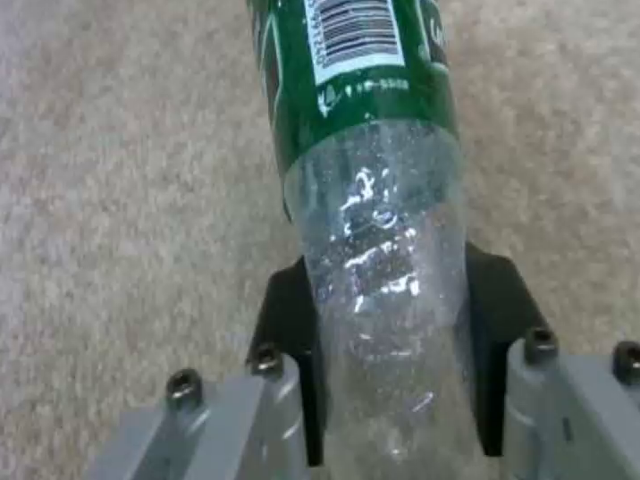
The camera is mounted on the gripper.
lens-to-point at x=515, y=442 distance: 8.6 centimetres
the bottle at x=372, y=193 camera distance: 9.7 centimetres
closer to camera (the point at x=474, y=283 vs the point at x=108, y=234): the point at x=474, y=283
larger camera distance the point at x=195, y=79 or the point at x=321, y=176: the point at x=195, y=79
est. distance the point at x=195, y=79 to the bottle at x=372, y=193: 11.8 centimetres
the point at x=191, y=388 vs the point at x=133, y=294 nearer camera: the point at x=191, y=388
